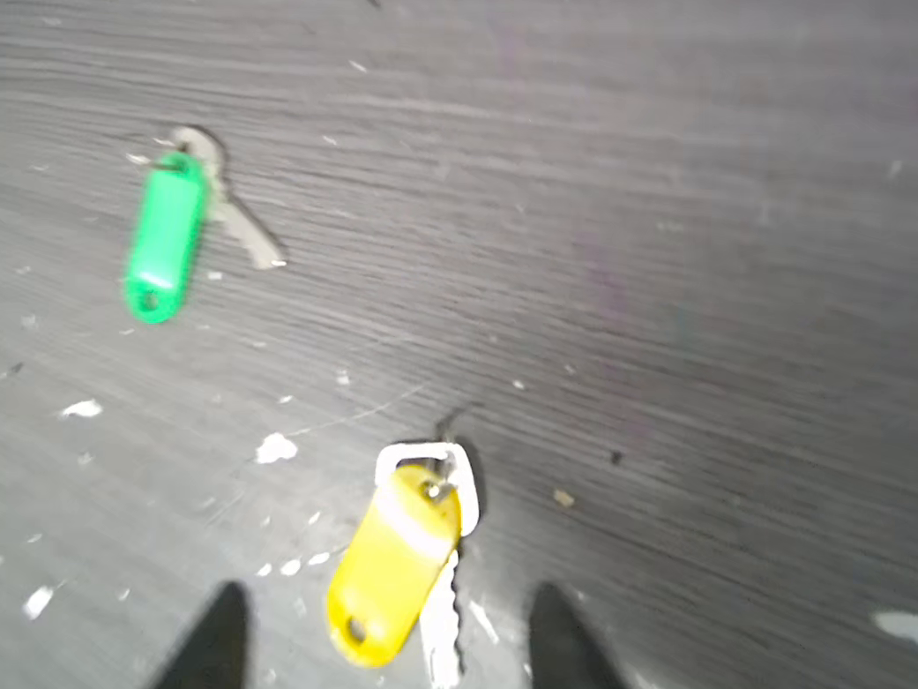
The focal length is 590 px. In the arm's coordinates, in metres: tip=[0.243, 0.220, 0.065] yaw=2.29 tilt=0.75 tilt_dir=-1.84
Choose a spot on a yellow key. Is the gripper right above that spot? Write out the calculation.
Yellow key: pixel (403, 547)
Going straight down, the gripper lands at: (475, 534)
Error right in the picture: about -0.016 m
Error up in the picture: about -0.003 m
Picture right, in the arm's axes = (cos(yaw), sin(yaw)) = (cos(2.29), sin(2.29)) = (-0.659, 0.752)
Picture up, in the arm's axes = (-sin(yaw), cos(yaw)) = (-0.752, -0.659)
Move = error right * picture right + error up * picture up = -0.016 * (-0.659, 0.752) + (-0.003) * (-0.752, -0.659) = (0.013, -0.010) m
Goal = tip + move = (0.243, 0.220) + (0.013, -0.010) = (0.256, 0.210) m
Distance to move = sqrt(0.013^2 + (-0.010)^2) = 0.016 m
Lined up (within 0.02 m)? 0.016 < 0.02, so yes
